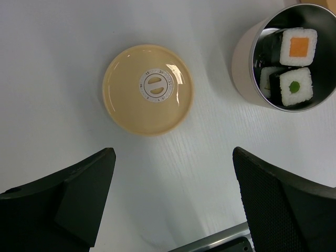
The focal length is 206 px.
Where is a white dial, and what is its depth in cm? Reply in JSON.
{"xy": [148, 89], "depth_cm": 26.2}
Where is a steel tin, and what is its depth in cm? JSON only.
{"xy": [242, 63], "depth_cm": 23.9}
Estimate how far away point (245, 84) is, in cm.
24.7
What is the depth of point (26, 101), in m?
0.256
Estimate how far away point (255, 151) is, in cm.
30.6
